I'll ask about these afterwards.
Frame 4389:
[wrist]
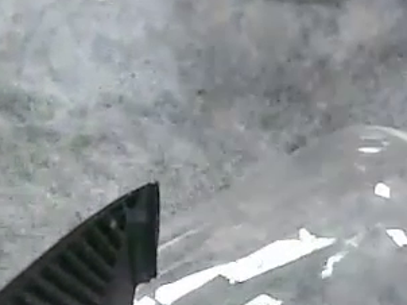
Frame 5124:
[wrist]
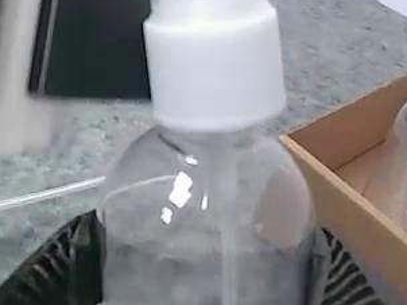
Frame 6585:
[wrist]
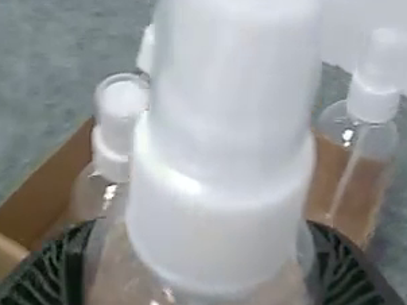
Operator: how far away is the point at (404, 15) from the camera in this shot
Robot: ~42.4 cm.
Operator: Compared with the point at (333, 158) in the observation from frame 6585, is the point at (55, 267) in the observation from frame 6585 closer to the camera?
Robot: Yes.
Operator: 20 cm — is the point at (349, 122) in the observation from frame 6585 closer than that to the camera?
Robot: No.
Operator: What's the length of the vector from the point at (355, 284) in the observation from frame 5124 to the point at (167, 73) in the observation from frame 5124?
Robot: ~4.9 cm.
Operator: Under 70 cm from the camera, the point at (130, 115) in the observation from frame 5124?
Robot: Yes.
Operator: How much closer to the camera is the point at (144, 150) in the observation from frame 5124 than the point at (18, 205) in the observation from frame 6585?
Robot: 18.5 cm.
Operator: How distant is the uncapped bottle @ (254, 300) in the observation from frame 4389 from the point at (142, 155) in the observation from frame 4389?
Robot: ~4.4 cm.
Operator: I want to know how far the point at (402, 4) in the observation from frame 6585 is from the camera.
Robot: ~42.1 cm.
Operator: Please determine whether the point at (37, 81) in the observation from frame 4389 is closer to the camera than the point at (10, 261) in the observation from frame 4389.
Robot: Yes.
